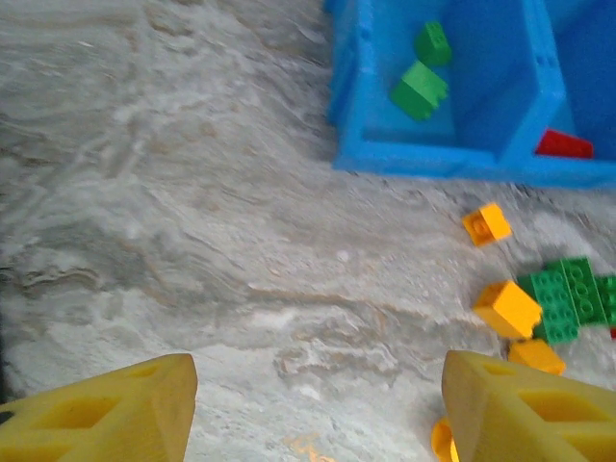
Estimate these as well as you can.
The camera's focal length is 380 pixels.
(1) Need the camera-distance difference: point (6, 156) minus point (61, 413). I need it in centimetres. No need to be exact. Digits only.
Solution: 24
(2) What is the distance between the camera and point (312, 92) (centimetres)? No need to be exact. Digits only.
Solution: 38
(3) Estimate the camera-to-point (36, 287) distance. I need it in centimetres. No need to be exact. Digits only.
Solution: 28
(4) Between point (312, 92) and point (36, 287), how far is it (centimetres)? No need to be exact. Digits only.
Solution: 29
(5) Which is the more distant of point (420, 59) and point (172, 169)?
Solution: point (420, 59)
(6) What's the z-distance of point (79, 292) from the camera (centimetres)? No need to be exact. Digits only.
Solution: 29
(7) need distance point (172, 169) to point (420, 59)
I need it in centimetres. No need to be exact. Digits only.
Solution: 28
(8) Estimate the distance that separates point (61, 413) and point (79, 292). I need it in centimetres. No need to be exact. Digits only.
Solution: 26
